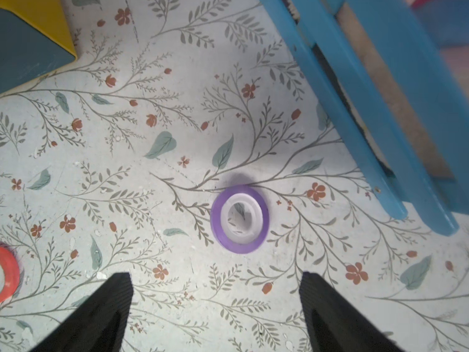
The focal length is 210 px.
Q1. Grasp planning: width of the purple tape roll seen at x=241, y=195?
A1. Close to 2.1 in.

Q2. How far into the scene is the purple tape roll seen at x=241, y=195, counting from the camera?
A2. Roughly 7.8 in from the viewpoint.

